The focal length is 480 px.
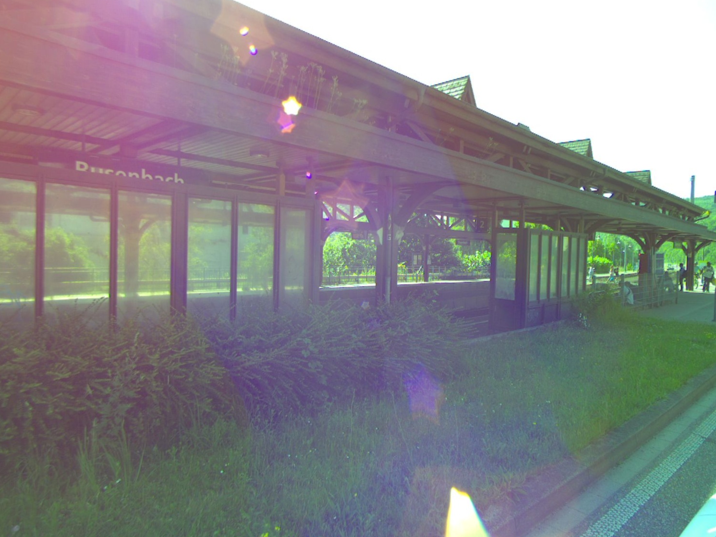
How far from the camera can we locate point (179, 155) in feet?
21.3

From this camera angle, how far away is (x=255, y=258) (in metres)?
5.53

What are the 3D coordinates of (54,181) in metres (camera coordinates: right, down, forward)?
(-2.61, -0.72, 4.02)

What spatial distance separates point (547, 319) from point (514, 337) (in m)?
3.03

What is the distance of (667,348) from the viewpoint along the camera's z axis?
304 inches

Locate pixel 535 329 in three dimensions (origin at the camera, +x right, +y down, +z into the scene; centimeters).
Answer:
(371, 122, 1011)

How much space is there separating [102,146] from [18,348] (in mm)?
5621

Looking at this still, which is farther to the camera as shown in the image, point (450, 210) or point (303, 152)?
point (450, 210)

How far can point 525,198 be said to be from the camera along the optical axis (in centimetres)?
1069

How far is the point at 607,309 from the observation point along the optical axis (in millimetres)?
12485

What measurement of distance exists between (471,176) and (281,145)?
3.47 metres

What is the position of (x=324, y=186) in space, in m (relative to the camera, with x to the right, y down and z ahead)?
(-0.67, -1.59, 9.53)

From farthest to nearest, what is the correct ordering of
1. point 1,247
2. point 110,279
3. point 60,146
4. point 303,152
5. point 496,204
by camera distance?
point 496,204 > point 303,152 > point 60,146 > point 110,279 > point 1,247

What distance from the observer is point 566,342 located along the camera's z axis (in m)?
8.37

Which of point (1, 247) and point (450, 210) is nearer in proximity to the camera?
point (1, 247)

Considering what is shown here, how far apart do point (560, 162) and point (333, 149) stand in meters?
11.4

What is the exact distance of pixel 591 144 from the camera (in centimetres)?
2088

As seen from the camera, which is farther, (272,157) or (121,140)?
(272,157)

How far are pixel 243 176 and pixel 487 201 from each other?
19.8 ft

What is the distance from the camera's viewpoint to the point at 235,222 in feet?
17.3

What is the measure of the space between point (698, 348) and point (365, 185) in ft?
20.1

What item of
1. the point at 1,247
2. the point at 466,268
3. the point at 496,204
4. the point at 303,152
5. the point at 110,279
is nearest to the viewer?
the point at 1,247

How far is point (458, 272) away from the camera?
37350 mm
